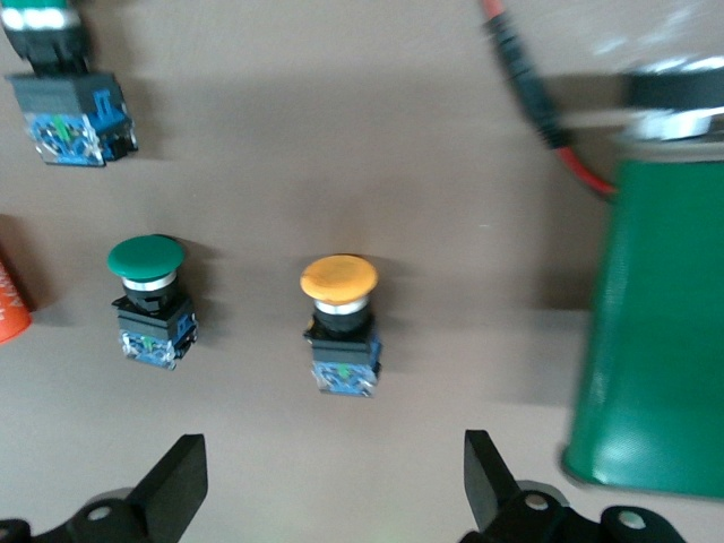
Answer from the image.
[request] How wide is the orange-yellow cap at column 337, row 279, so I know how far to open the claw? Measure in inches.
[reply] 1.6 inches wide.
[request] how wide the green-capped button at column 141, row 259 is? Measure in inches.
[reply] 1.6 inches wide.
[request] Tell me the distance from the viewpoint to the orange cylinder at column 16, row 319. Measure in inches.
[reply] Looks like 11.3 inches.
